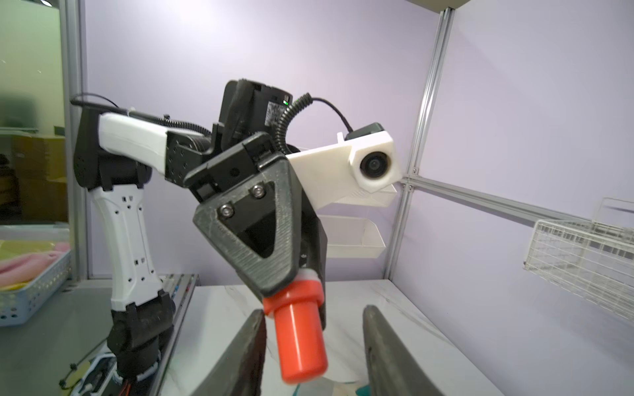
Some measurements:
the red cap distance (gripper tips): 1.6 centimeters.
